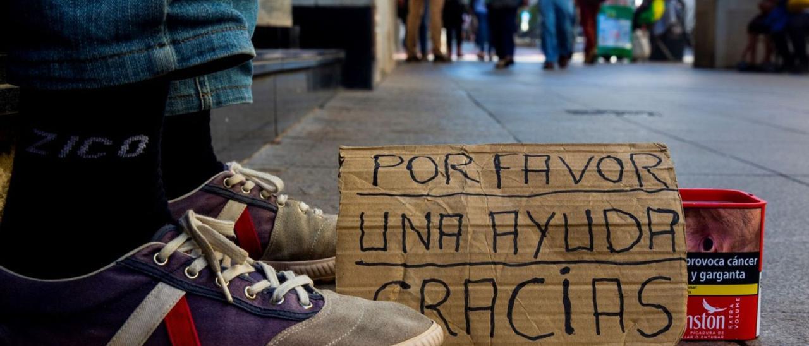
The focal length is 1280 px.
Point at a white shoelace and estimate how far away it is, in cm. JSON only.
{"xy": [227, 259], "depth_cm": 114.2}
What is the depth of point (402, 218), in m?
1.192
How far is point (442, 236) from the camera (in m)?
1.186
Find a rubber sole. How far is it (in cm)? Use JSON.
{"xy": [308, 268], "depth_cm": 138.4}
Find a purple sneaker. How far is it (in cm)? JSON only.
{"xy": [266, 221], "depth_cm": 136.5}
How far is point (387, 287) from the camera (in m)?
1.188
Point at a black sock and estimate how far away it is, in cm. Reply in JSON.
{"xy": [188, 153], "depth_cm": 135.3}
